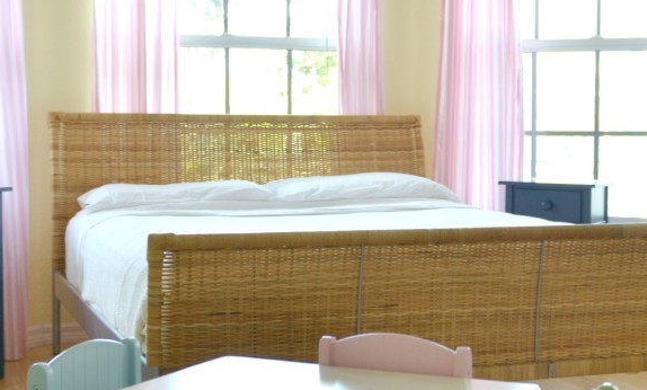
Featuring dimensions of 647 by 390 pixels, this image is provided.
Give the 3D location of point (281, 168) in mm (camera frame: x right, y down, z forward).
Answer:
(-218, -138, 5471)

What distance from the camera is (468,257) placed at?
3279 mm

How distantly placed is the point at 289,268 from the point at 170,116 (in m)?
2.35

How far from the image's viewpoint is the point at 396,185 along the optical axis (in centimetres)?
507

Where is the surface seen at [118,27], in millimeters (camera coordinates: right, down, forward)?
(-1021, -838, 5319)

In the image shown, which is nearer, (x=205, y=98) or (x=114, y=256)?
(x=114, y=256)

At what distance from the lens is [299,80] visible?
5.93 meters

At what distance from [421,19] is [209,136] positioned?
145 cm

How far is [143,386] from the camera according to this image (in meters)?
2.10

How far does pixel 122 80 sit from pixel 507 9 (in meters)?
2.05

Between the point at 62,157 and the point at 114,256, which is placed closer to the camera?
the point at 114,256

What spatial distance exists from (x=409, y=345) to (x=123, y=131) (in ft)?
10.7

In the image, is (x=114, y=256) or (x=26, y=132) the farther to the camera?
(x=26, y=132)

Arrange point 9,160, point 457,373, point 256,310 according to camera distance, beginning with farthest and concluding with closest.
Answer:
1. point 9,160
2. point 256,310
3. point 457,373

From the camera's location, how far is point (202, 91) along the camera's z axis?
5792 millimetres

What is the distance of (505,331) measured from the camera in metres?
3.36

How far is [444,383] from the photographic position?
206cm

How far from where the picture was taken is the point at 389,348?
7.45ft

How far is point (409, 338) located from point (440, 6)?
387 cm

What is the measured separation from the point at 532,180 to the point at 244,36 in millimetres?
1766

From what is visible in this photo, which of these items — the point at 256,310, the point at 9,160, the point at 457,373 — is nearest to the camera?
the point at 457,373

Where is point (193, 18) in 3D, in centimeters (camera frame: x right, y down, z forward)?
(-71, -96, 575)

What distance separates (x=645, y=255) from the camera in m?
3.45
